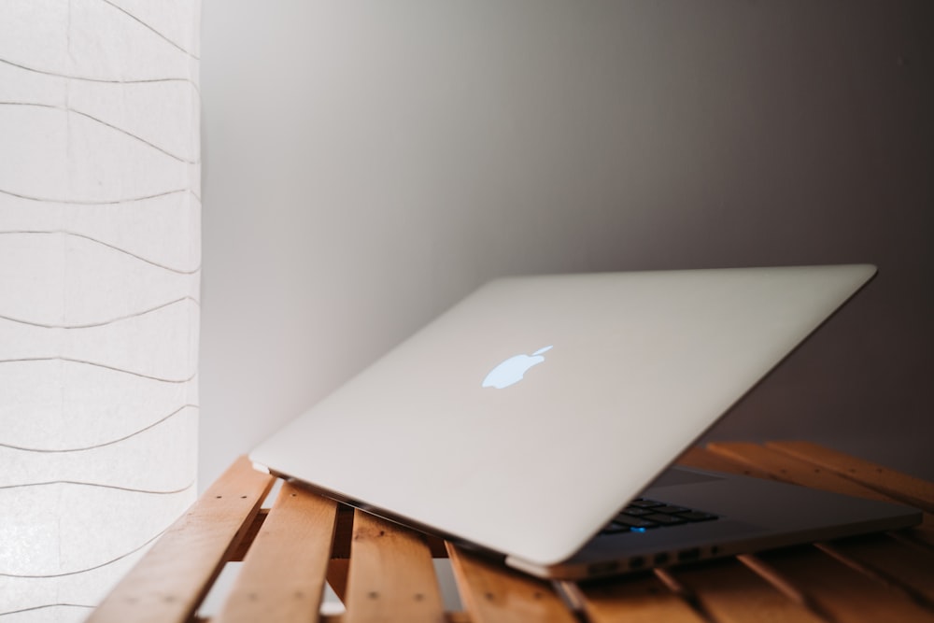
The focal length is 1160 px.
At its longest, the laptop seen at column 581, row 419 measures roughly 0.370 m.
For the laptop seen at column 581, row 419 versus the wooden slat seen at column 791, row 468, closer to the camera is the laptop.
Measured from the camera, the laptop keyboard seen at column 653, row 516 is 0.628 m away.
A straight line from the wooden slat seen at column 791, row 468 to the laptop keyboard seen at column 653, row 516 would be 0.286 m long.
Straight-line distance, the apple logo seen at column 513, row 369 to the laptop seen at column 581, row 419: 0.094 m.
